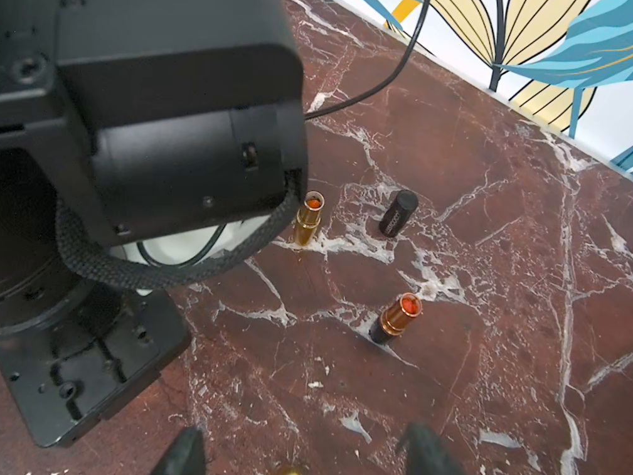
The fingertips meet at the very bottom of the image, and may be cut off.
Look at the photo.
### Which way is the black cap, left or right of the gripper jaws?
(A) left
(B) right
(B)

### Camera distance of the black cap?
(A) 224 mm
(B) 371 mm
(B)

